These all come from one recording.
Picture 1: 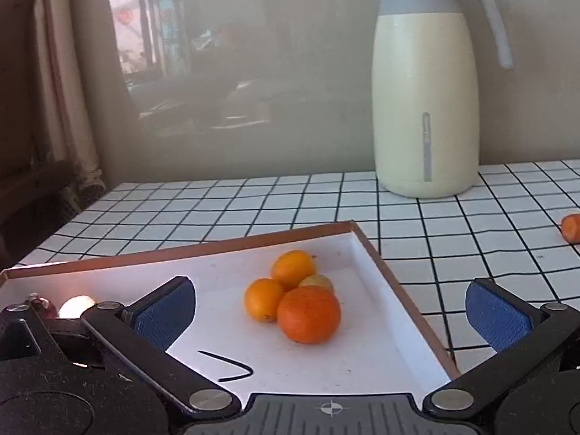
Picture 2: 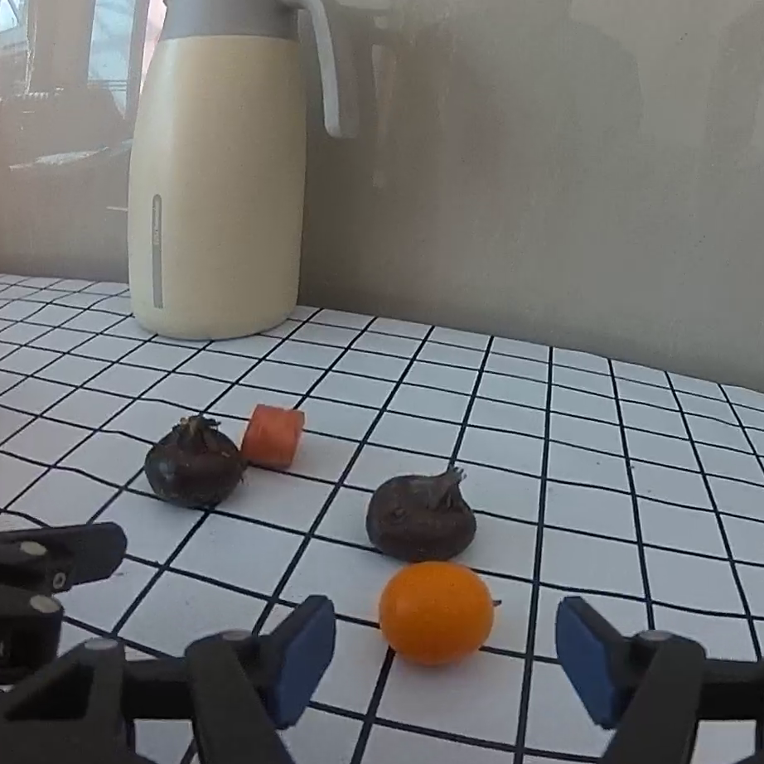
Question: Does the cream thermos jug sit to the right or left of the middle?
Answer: Left

